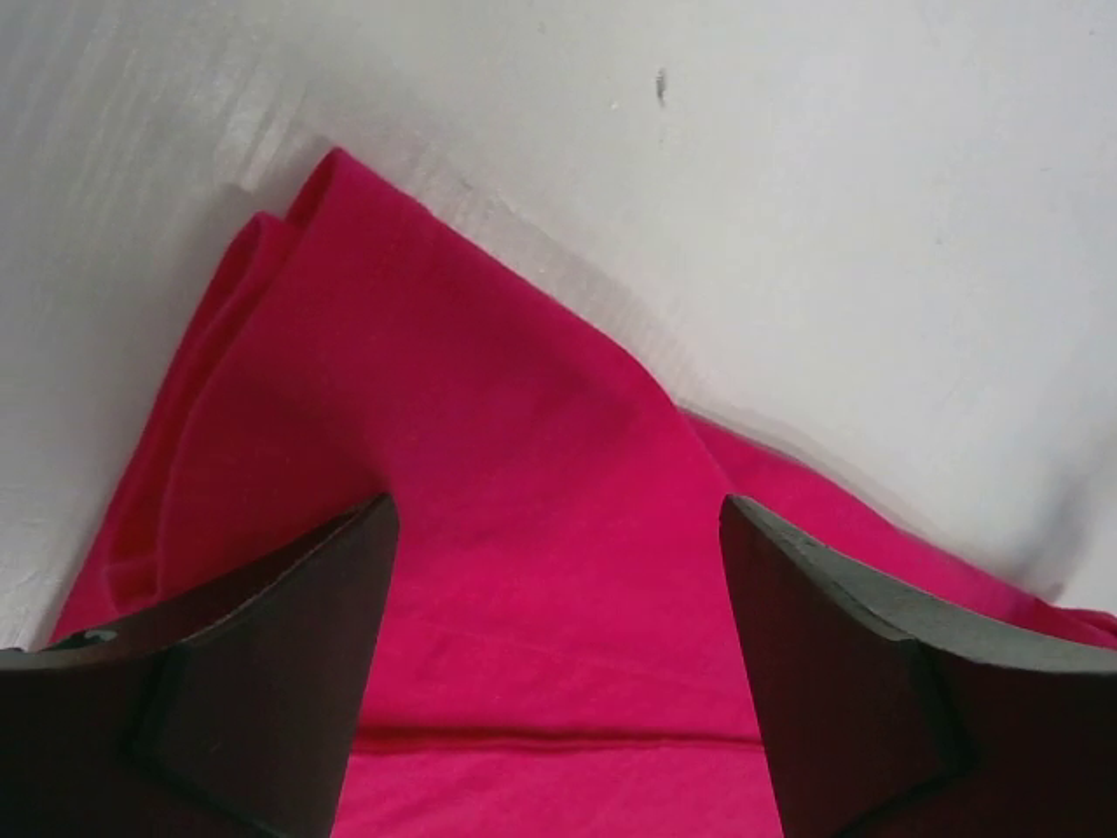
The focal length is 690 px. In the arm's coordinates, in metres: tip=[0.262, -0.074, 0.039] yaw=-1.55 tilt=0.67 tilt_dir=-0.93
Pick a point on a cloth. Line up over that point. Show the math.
Cloth: pixel (561, 685)
Going straight down, the gripper lands at: (501, 467)
Offset right in the picture: about 0.018 m
Offset up in the picture: about -0.088 m
Picture right, in the arm's axes = (cos(yaw), sin(yaw)) = (cos(-1.55), sin(-1.55)) = (0.021, -1.000)
Picture up, in the arm's axes = (-sin(yaw), cos(yaw)) = (1.000, 0.021)
Move = offset right * picture right + offset up * picture up = 0.018 * (0.021, -1.000) + (-0.088) * (1.000, 0.021) = (-0.088, -0.020) m
Goal = tip + move = (0.262, -0.074) + (-0.088, -0.020) = (0.174, -0.094) m
Length of the move = sqrt((-0.088)^2 + (-0.020)^2) = 0.090 m
Already lined up (within 0.02 m)? 0.090 >= 0.02, so no
